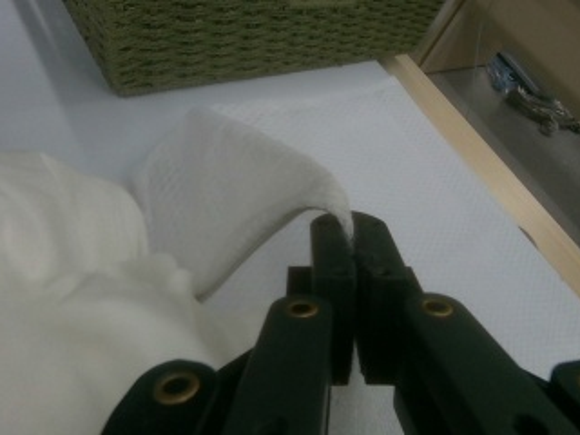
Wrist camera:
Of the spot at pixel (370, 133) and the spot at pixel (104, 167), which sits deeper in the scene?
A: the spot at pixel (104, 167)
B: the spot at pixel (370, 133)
B
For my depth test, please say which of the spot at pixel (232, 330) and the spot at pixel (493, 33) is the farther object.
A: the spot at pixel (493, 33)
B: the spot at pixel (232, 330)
A
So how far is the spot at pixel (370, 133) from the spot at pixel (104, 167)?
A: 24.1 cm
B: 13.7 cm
A
